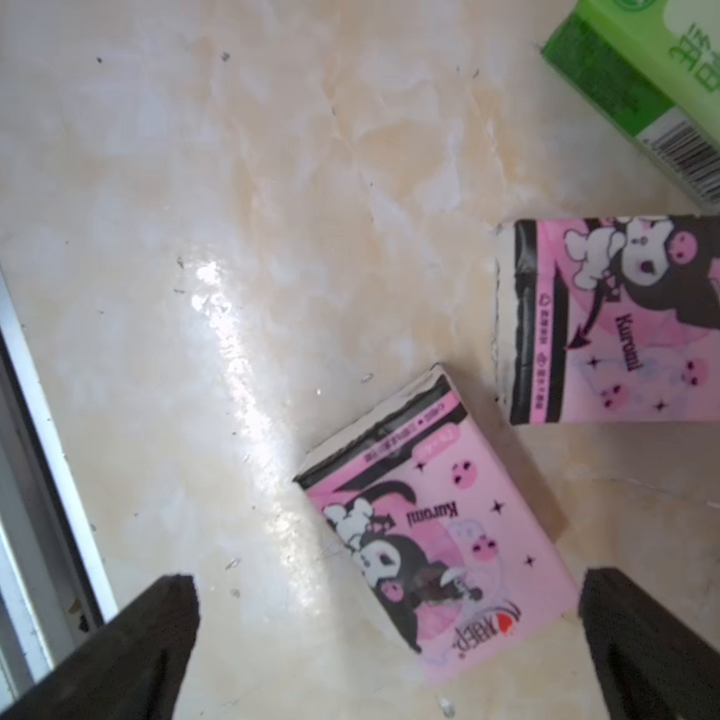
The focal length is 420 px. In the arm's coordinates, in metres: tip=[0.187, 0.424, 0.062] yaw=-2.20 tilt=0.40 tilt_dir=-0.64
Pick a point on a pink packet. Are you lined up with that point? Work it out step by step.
Pink packet: at (407, 483)
Spot straight below the gripper: (382, 548)
Error right in the picture ≈ 0.006 m
Error up in the picture ≈ 0.018 m
Picture right, in the arm's axes = (cos(yaw), sin(yaw)) = (cos(-2.20), sin(-2.20)) = (-0.589, -0.808)
Picture up, in the arm's axes = (-sin(yaw), cos(yaw)) = (0.808, -0.589)
Move = error right · picture right + error up · picture up = 0.006 · (-0.589, -0.808) + 0.018 · (0.808, -0.589) = (0.011, -0.015) m
New position = tip + move = (0.187, 0.424) + (0.011, -0.015) = (0.198, 0.409) m
Length of the move = √(0.011² + (-0.015)²) = 0.019 m
Lined up (within 0.02 m)? 0.019 < 0.02, so yes
